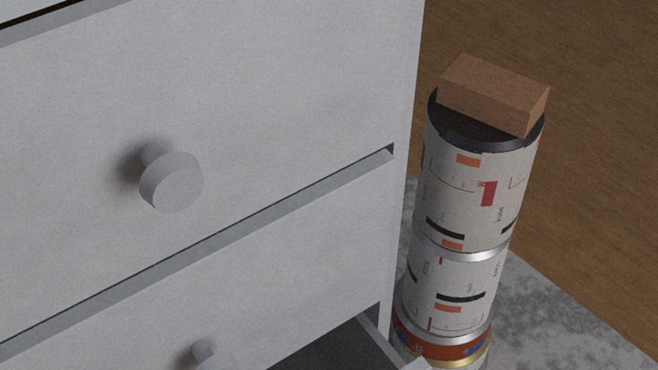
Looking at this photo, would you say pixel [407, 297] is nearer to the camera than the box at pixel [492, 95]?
No
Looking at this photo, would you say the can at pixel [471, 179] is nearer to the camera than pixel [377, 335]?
Yes
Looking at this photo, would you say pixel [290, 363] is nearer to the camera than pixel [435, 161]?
No
